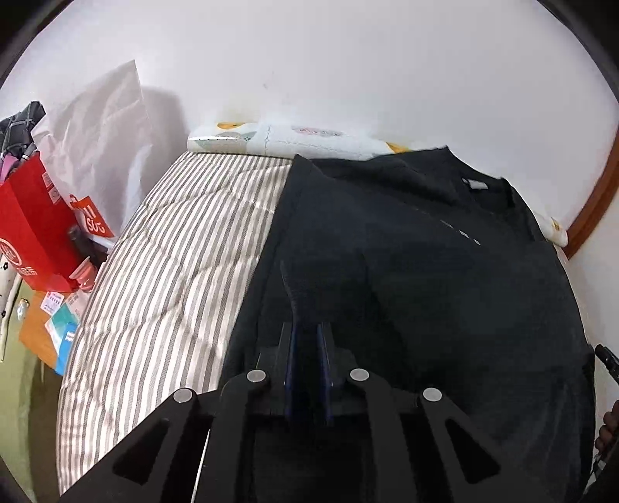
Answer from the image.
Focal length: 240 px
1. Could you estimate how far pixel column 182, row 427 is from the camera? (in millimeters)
51 millimeters
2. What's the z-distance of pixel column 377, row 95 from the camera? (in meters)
0.252 meters
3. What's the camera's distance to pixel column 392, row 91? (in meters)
0.244 meters
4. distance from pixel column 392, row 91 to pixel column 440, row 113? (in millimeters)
78 millimeters
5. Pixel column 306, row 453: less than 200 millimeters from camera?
yes
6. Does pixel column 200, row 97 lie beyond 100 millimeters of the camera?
yes
